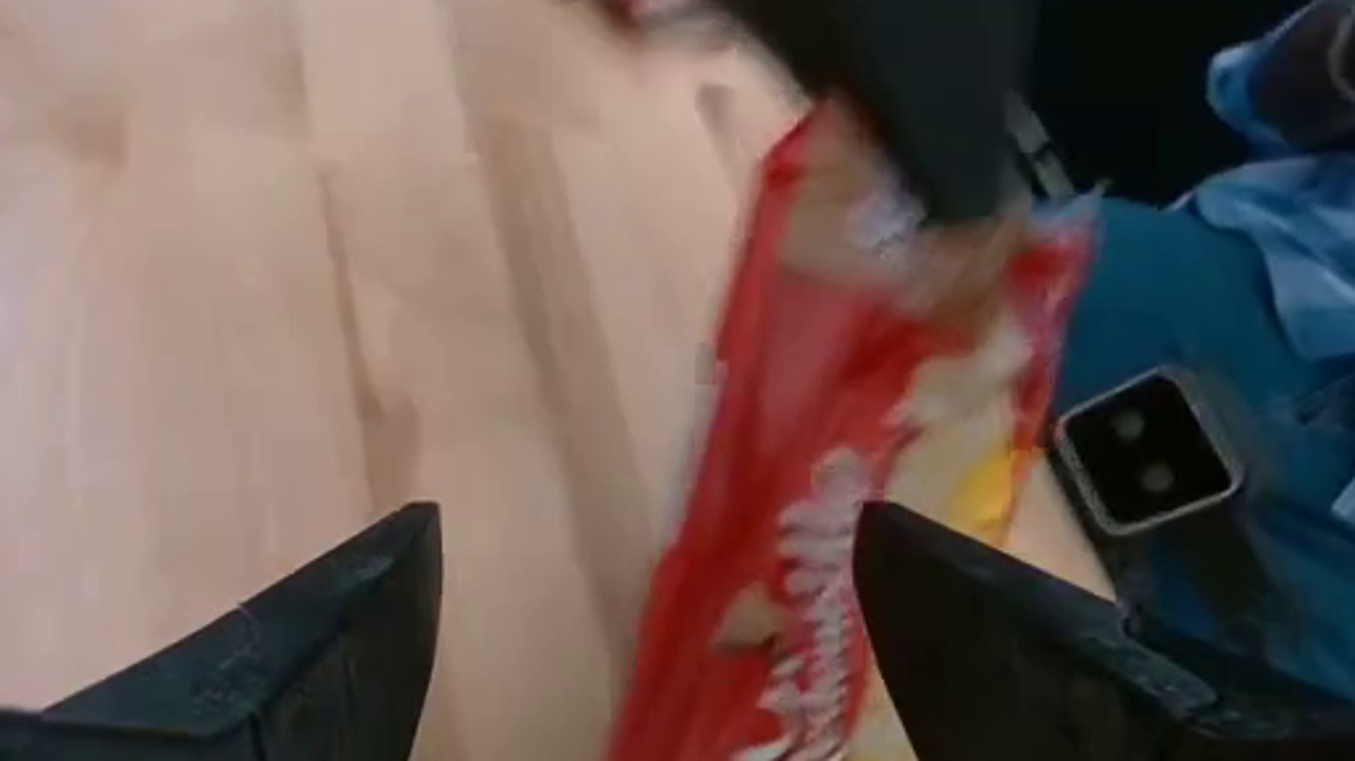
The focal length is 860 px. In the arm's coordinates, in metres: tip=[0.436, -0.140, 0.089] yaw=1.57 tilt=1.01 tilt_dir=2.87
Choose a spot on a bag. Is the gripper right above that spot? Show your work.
Bag: pixel (832, 554)
Where the gripper would land: (457, 721)
Error right in the image ≈ 0.033 m
Error up in the image ≈ 0.007 m
Image right, in the arm's axes = (cos(yaw), sin(yaw)) = (cos(1.57), sin(1.57)) = (0.001, 1.000)
Image up, in the arm's axes = (-sin(yaw), cos(yaw)) = (-1.000, 0.001)
Move = error right × image right + error up × image up = 0.033 × (0.001, 1.000) + 0.007 × (-1.000, 0.001) = (-0.007, 0.033) m
New position = tip + move = (0.436, -0.140) + (-0.007, 0.033) = (0.429, -0.107) m
Length of the move = √((-0.007)² + 0.033²) = 0.034 m
Lined up (within 0.02 m)? 0.034 ≥ 0.02, so no
